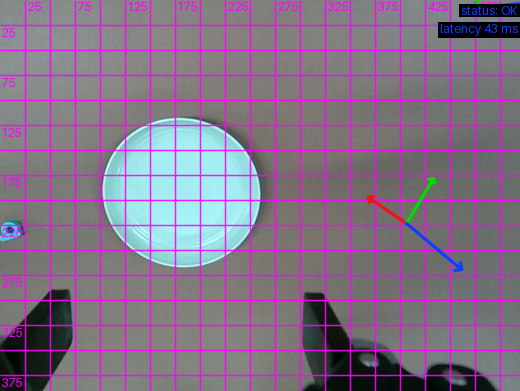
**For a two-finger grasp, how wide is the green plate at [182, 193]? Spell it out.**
Twenty centimetres

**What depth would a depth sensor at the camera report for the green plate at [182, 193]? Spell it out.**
Fifty-two centimetres

